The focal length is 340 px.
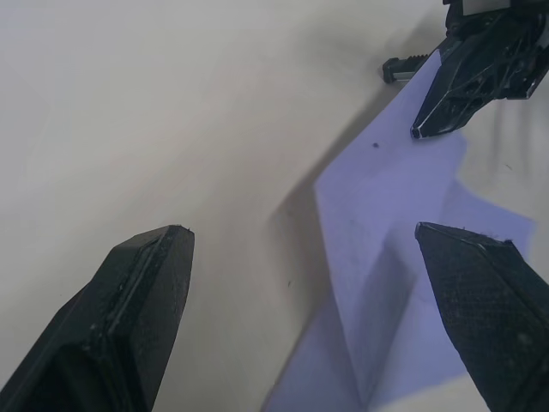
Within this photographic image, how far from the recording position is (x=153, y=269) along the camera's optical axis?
2.74 inches

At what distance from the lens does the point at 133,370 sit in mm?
60

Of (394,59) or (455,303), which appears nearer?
(455,303)

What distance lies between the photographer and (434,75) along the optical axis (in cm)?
14.2

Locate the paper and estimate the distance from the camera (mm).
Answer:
(386, 215), 133 mm

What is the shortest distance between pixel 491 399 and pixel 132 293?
0.242ft

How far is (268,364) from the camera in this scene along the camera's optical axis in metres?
0.109

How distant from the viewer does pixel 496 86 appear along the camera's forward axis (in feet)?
0.468

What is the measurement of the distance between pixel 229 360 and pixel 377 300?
0.173ft

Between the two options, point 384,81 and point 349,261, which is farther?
point 384,81

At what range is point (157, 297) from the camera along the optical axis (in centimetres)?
7.0

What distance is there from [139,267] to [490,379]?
0.245 ft

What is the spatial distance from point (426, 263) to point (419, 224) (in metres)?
0.011

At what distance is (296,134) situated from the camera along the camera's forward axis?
6.63 inches

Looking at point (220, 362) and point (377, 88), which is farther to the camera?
point (377, 88)

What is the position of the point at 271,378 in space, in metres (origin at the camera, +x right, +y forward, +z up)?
(-0.001, 0.107, -0.055)

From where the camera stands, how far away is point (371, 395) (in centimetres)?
10.4

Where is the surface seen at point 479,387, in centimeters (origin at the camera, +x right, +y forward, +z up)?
(4.4, 7.1, -3.9)
